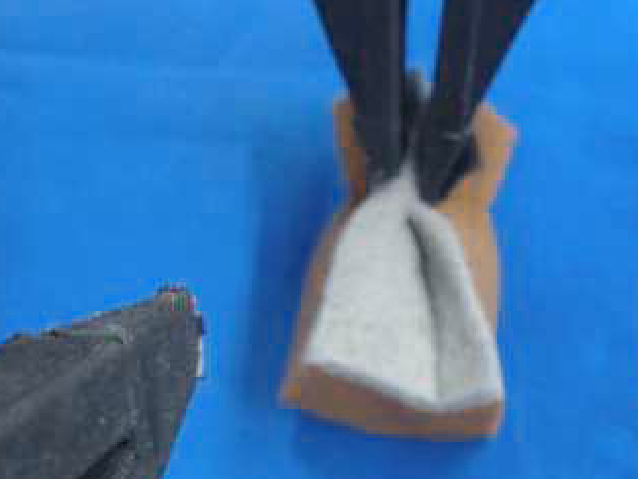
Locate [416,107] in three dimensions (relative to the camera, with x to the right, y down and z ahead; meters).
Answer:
(0.025, -0.035, 0.341)

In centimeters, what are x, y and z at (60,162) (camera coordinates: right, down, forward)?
(-7.6, -2.3, 39.1)

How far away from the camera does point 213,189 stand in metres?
0.384

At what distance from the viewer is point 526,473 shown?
334mm

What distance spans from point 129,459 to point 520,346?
0.221m

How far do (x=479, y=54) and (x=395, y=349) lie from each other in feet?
0.236

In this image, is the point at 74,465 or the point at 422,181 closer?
the point at 74,465

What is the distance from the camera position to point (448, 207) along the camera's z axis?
0.335m

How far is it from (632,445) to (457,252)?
0.072 metres

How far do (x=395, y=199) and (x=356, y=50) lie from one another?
44mm

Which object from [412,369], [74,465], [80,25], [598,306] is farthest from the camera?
[80,25]

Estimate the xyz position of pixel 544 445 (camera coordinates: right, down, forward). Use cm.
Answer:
(5.9, 5.4, 33.8)

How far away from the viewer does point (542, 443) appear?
1.109ft

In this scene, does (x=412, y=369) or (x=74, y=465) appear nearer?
(x=74, y=465)

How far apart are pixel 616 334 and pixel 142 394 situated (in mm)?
232

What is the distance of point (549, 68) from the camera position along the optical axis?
1.321ft

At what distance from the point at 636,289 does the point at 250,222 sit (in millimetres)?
112

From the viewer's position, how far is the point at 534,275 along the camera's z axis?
0.364 meters

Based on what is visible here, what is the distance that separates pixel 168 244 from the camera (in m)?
0.375

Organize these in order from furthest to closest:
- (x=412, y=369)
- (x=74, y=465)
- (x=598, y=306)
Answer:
1. (x=598, y=306)
2. (x=412, y=369)
3. (x=74, y=465)

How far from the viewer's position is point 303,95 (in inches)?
15.77

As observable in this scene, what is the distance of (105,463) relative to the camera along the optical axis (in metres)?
0.144
